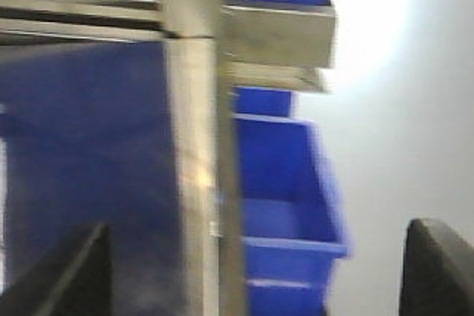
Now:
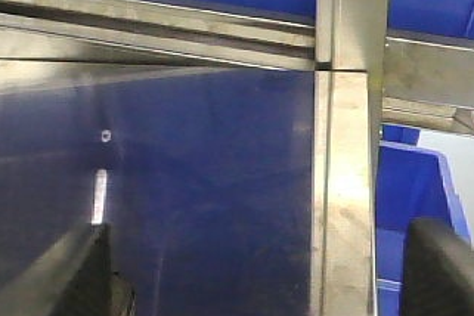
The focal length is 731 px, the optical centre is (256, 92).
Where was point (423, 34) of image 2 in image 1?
[259, 2]
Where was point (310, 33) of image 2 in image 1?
[155, 6]
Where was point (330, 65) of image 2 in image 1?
[176, 34]
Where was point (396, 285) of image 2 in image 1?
[269, 242]
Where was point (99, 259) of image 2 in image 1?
on the gripper
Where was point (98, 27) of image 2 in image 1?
out of view
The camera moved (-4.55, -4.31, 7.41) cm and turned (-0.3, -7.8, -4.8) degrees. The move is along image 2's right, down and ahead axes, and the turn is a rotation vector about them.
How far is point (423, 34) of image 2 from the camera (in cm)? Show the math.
Match in image 1: (259, 2)
Lens distortion: small
With the camera's turn undone = (259, 2) rotated by (0.3, 7.8, 4.8) degrees = (367, 2)
Parallax in x = 367 - 423 = -56 px
Pixels from centre = 367 - 256 = 111 px
Depth = (focal length · move right - pixels from centre · move ahead) / parallax = (731 · (-4.55) - 111 · 7.41) / (-56) = (-3326.05 - 822.51) / (-56) = -4148.56 / (-56) = 74.1 cm
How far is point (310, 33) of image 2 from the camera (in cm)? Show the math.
Match in image 1: (155, 6)
Lens distortion: small
With the camera's turn undone = (155, 6) rotated by (0.3, 7.8, 4.8) degrees = (263, -1)
Parallax in x = 263 - 310 = -47 px
Pixels from centre = 263 - 256 = 7 px
Depth = (focal length · move right - pixels from centre · move ahead) / parallax = (731 · (-4.55) - 7 · 7.41) / (-47) = (-3326.05 - 51.87) / (-47) = -3377.92 / (-47) = 71.9 cm
